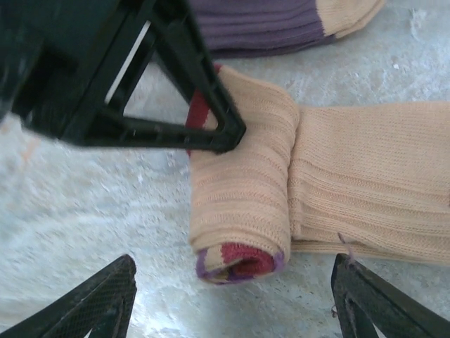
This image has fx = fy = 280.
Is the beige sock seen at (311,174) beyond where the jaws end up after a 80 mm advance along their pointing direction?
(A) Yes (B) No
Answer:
B
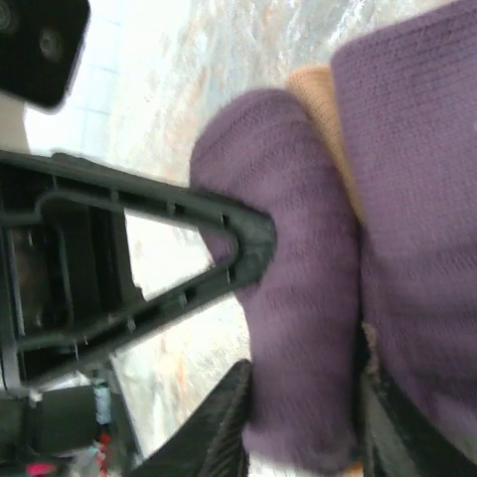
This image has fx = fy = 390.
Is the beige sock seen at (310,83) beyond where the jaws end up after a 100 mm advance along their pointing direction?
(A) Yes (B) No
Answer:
B
